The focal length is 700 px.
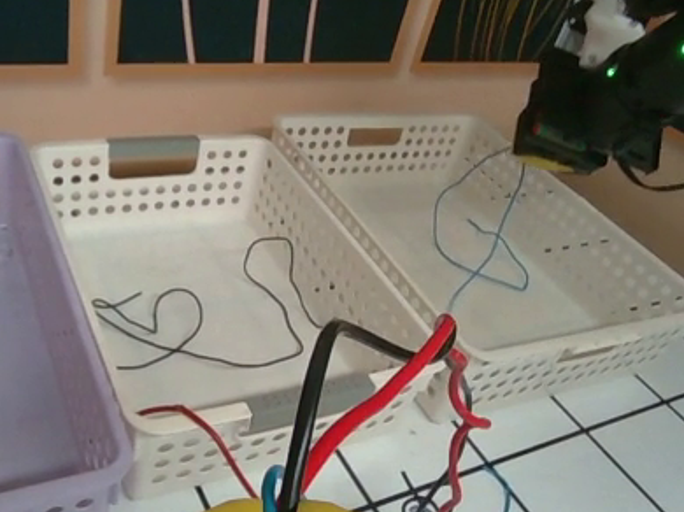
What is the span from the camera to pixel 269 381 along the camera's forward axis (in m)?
0.49

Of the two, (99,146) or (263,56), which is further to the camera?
(263,56)

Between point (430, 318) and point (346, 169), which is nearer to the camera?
point (430, 318)

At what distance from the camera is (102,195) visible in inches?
22.22

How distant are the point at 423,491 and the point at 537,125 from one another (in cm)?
26.2

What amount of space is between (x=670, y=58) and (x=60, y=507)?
1.354 feet

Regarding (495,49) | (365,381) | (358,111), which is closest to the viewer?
(365,381)

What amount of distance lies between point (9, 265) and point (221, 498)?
0.26 metres

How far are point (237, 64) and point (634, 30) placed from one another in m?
0.35

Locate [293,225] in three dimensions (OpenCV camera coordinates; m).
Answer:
(-0.042, -0.026, 0.595)

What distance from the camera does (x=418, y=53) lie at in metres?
0.79

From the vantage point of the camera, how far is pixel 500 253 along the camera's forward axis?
0.72 m

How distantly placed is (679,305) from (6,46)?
59.3 cm

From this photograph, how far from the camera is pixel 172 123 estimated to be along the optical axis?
670 millimetres

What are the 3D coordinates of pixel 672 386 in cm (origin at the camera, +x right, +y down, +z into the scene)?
(28.1, 11.2, 62.0)

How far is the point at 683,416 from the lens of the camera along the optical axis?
0.59 metres

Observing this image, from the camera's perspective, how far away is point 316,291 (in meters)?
0.57

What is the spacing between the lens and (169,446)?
0.36m

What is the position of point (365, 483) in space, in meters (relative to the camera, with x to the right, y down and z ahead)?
(0.015, 0.147, 0.448)

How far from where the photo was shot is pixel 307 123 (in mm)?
681

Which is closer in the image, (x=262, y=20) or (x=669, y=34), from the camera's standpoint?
(x=669, y=34)

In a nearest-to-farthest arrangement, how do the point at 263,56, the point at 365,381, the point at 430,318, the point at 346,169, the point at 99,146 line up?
the point at 365,381
the point at 430,318
the point at 99,146
the point at 263,56
the point at 346,169
